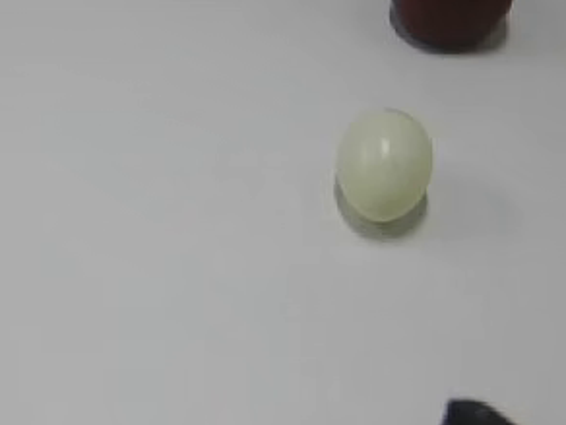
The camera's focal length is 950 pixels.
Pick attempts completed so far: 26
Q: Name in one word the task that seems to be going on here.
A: Picking
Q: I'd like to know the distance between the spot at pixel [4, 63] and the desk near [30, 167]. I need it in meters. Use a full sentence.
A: Measured in 3D, the distance from the spot at pixel [4, 63] to the desk near [30, 167] is 0.095 meters.
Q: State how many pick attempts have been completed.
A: 26 pick attempts
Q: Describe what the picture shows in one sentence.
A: A glossy, pale cream-green, egg-shaped object rests on a plain whitish surface, with part of a dark reddish-brown object at the top edge and a blurry dark shape in the bottom right corner.
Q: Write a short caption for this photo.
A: Pale egg-shaped object on white surface
